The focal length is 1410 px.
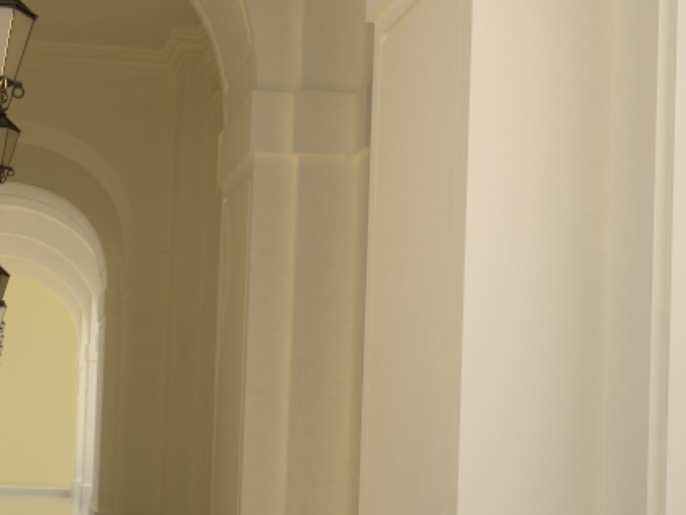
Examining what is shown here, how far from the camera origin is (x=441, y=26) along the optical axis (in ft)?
19.1

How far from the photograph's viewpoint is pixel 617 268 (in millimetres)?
5382

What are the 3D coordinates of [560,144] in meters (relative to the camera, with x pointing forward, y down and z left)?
(5.47, -0.41, -0.80)

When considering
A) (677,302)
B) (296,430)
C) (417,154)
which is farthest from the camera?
(296,430)

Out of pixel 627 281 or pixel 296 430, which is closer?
pixel 627 281

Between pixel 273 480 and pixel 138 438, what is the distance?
850cm

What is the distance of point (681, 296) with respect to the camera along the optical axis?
508 centimetres

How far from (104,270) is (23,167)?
2.19 metres

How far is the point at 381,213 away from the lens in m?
6.50

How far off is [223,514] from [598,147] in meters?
5.51

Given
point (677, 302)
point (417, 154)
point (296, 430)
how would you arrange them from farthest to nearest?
point (296, 430), point (417, 154), point (677, 302)

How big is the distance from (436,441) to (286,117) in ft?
15.6

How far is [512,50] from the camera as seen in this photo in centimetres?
548

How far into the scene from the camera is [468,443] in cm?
525

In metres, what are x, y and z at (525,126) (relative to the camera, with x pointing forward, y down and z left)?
(5.45, -0.48, -0.66)

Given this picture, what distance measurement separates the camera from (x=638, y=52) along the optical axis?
5.36 meters

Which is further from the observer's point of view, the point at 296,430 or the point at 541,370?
the point at 296,430

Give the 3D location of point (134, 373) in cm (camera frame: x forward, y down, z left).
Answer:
(1787, 148, 265)

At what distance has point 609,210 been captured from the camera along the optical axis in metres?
5.49

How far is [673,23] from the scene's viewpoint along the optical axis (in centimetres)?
522

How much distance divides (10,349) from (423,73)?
128ft

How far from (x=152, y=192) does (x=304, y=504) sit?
9.32m
